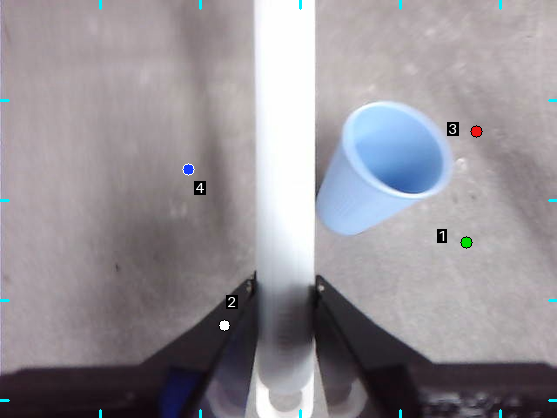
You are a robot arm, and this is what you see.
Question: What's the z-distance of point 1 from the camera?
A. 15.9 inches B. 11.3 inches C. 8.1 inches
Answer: A

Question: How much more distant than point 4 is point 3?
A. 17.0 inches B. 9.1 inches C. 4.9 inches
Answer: C

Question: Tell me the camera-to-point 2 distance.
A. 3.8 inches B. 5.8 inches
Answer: A

